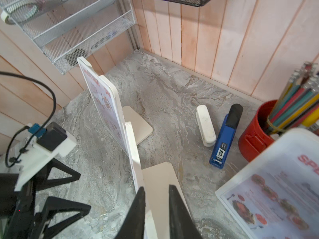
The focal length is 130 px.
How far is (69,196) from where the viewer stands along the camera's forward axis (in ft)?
1.203

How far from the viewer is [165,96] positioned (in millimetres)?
478

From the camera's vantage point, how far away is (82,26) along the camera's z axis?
1.489 feet

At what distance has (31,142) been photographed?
0.207 m

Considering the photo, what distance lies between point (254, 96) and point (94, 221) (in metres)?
0.555

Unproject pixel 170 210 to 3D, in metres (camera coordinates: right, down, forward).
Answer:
(0.006, 0.046, 0.074)

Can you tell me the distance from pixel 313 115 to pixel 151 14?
549mm

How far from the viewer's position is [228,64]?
1.373ft

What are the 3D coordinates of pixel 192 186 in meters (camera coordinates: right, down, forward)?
(0.079, 0.149, 0.320)

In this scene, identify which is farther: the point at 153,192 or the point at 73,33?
the point at 73,33

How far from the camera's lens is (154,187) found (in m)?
0.335

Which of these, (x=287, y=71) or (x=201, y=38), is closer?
(x=287, y=71)

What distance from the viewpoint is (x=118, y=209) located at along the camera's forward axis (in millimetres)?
328

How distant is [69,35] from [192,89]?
44.2 cm

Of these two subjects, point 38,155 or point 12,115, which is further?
point 12,115

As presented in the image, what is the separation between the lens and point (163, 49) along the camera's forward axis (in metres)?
0.586

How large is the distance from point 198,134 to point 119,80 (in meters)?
0.396
